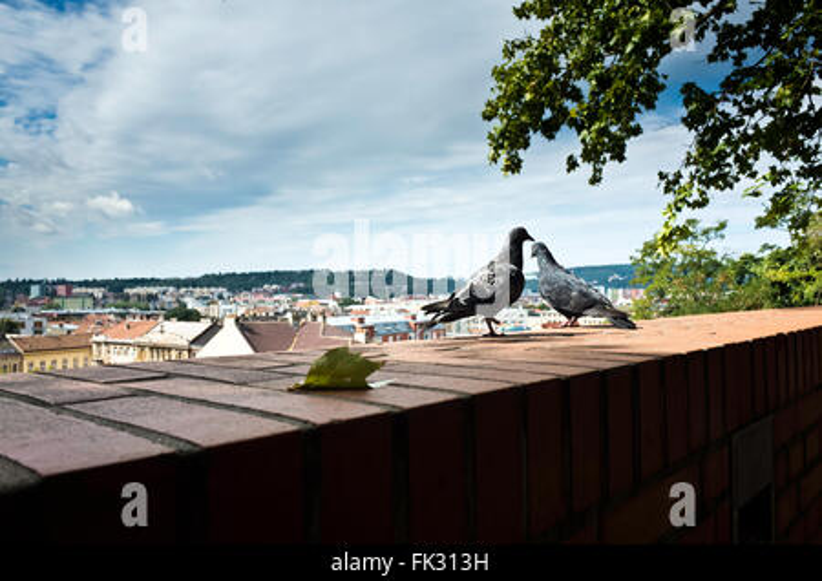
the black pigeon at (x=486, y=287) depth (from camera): 132.1 centimetres
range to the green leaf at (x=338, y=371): 62.2 centimetres
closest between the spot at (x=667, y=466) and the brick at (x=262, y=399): the brick at (x=262, y=399)
